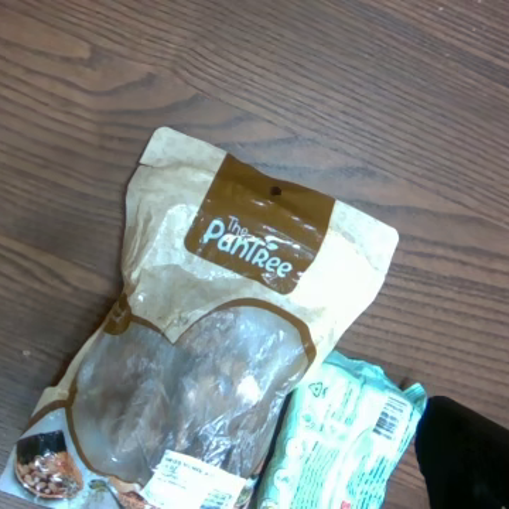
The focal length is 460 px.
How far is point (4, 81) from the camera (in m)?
0.264
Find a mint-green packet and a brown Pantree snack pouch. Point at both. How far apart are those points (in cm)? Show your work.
Mint-green packet: pixel (351, 419), depth ≈ 26.9 cm
Brown Pantree snack pouch: pixel (258, 260), depth ≈ 25.2 cm
Gap across the image ≈ 11.0 cm
Depth gap = 26.9 − 25.2 = 1.7 cm
Distance = √(gap across the image² + depth gap²) = √(11.0² + 1.7²) = 11.1 cm
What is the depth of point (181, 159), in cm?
26.2
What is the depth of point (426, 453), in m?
0.092
